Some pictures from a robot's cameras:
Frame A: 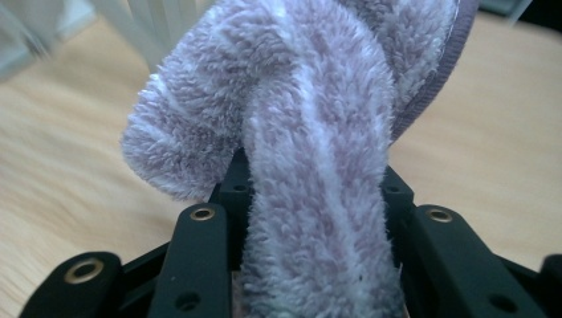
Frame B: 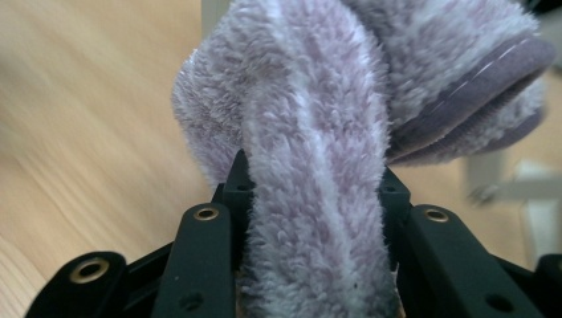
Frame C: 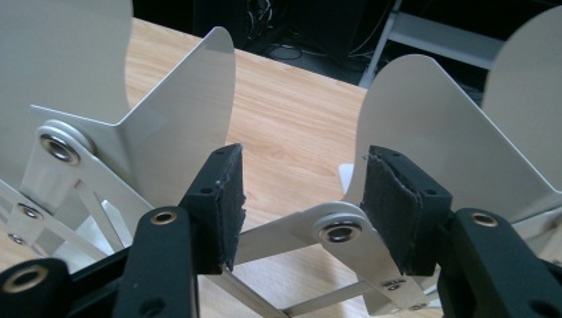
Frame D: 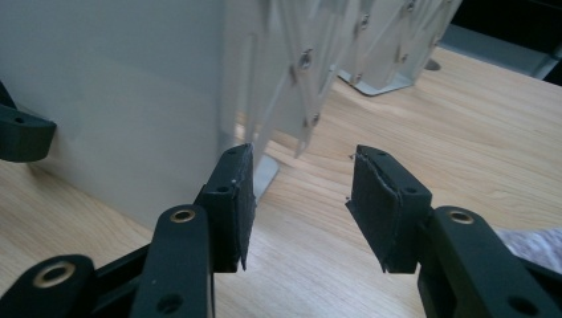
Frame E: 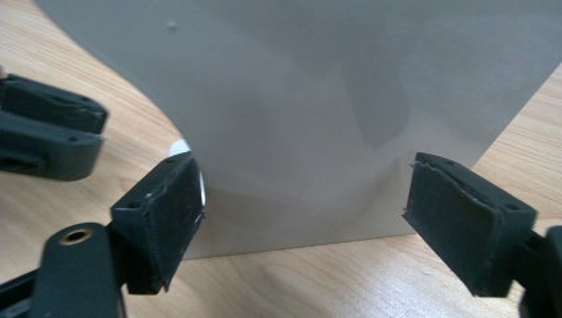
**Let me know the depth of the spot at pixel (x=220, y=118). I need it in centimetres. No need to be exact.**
8

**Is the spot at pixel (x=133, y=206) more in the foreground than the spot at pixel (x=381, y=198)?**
yep

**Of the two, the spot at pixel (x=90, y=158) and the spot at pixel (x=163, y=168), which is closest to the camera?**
spot at pixel (x=163, y=168)

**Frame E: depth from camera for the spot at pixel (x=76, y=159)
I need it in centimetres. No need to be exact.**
12

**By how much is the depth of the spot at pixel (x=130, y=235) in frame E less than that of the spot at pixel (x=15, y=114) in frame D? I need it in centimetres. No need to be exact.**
6

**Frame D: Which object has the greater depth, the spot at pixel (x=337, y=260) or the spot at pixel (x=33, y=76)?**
spot at pixel (x=337, y=260)

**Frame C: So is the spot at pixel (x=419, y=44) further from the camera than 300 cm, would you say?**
nope

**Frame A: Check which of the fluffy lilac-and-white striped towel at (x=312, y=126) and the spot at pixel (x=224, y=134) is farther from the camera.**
spot at pixel (x=224, y=134)

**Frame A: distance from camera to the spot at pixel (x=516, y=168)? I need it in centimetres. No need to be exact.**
20

